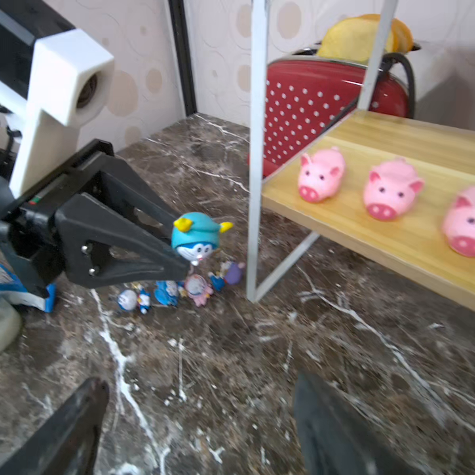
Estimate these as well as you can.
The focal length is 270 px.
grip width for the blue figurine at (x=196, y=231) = 28 mm.
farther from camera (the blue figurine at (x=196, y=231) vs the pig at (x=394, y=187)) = The pig.
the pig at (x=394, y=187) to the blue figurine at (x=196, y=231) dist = 140 mm.
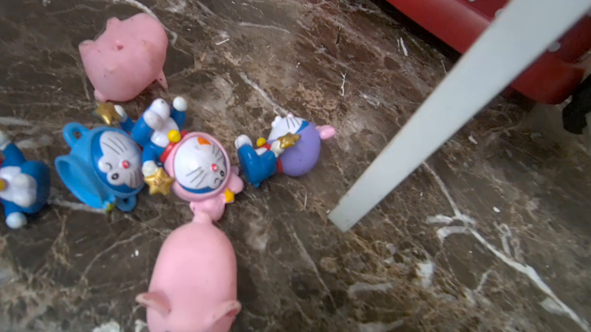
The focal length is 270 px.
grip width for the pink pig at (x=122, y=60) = 43 mm.
